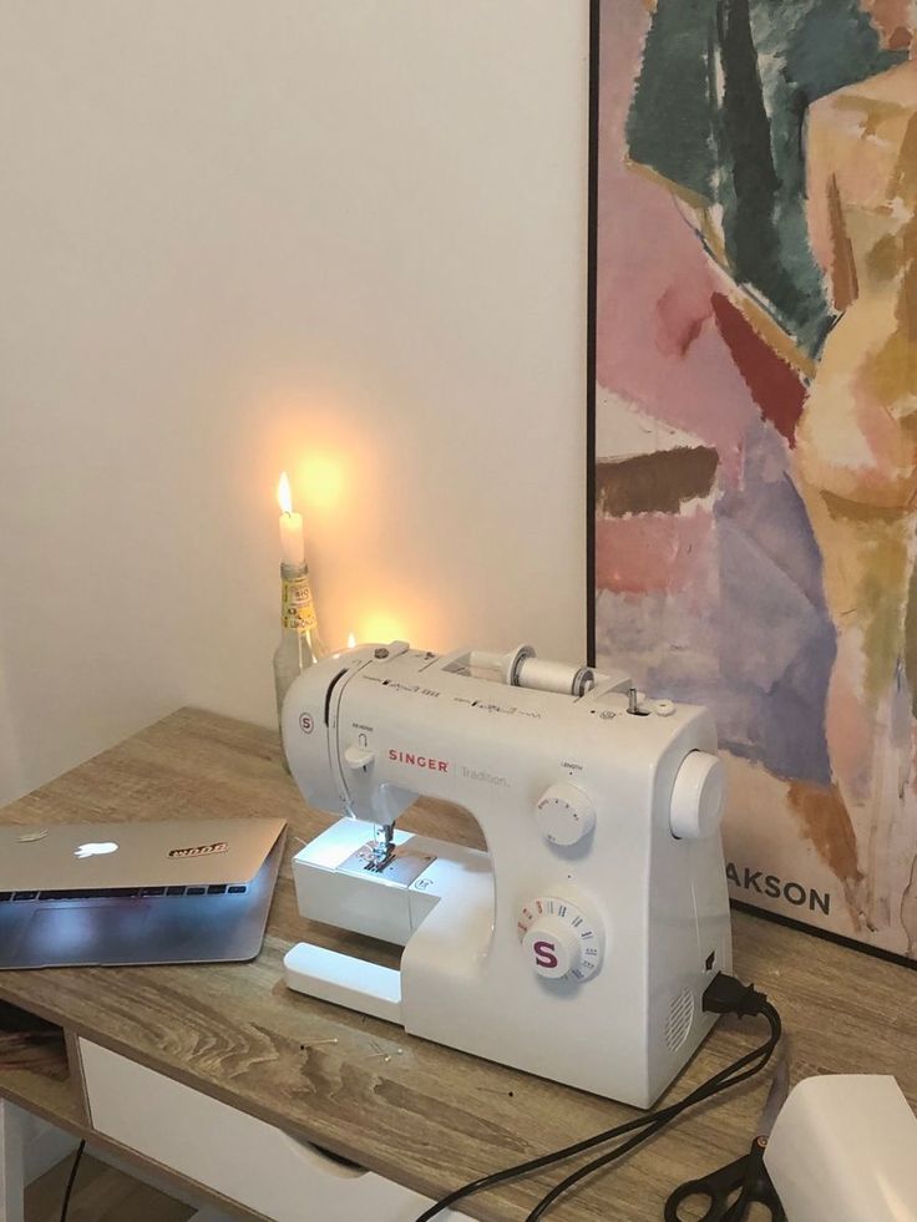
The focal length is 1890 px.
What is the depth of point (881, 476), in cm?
137.4
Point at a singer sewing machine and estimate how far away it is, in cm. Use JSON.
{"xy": [545, 877], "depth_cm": 132.6}
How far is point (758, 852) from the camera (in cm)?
150.6
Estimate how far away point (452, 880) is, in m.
1.435
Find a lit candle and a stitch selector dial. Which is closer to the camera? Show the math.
Lit candle: at (290, 527), depth ≈ 170.5 cm
Stitch selector dial: at (560, 939), depth ≈ 130.0 cm
Depths: 130.0 < 170.5
Answer: stitch selector dial
